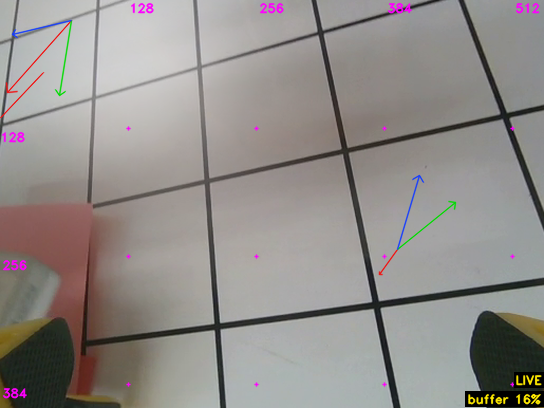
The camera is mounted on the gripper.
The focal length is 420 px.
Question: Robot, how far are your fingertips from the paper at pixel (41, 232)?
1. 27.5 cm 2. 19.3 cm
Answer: 1

